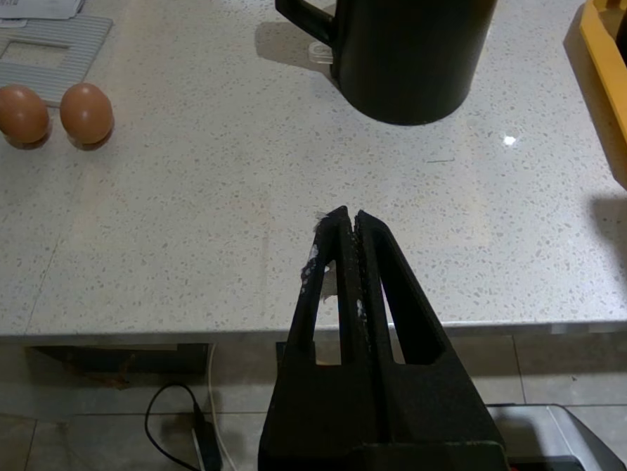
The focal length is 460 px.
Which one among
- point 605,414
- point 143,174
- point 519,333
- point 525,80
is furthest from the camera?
point 605,414

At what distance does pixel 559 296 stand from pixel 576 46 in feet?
0.950

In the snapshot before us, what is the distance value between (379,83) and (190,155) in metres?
0.185

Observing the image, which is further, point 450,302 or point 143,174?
point 143,174

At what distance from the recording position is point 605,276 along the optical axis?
1.186ft

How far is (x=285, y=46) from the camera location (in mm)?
486

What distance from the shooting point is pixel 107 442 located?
108.1 centimetres

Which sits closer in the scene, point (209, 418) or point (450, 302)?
point (450, 302)

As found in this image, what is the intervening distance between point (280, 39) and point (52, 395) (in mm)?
993

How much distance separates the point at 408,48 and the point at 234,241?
0.212 metres

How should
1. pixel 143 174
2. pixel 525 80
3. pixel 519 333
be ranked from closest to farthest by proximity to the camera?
pixel 519 333 → pixel 143 174 → pixel 525 80

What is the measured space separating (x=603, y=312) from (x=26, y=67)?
1.955 feet

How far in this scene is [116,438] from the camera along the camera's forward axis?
3.555 ft

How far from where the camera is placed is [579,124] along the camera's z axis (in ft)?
1.414

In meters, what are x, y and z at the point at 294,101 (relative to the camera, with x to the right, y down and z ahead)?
(-0.019, -0.133, 0.451)

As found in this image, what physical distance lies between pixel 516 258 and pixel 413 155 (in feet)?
0.420

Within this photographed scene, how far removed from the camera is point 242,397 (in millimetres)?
1119

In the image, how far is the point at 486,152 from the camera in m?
0.419

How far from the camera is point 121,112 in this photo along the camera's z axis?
449 mm

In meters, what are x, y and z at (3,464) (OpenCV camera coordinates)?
(-0.757, 0.559, 1.067)

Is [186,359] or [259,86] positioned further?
[186,359]

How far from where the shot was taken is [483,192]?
40.0cm

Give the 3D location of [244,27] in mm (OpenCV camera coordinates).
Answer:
(-75, -229, 500)
